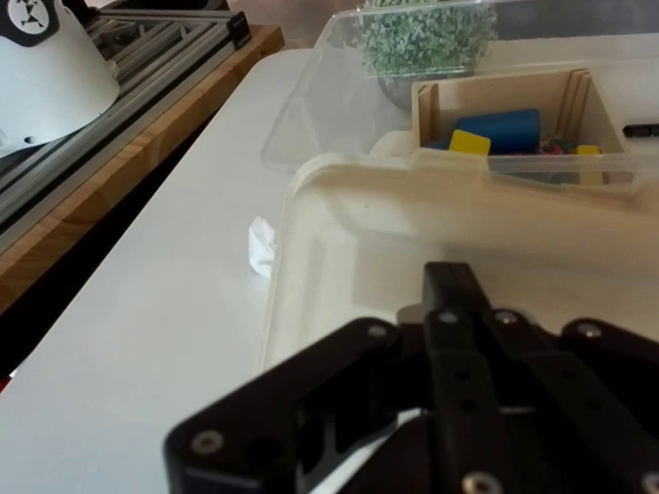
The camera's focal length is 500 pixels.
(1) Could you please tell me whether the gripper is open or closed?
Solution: The gripper appears to be closed, with its black fingers together.
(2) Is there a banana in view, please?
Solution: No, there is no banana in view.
(3) Camera distance of the green plant at (430, 41)?
Solution: 37.3 centimeters.
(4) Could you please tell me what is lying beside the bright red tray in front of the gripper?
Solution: The tray is actually cream-coloured rather than bright red, and a small crumpled white item lies beside it.
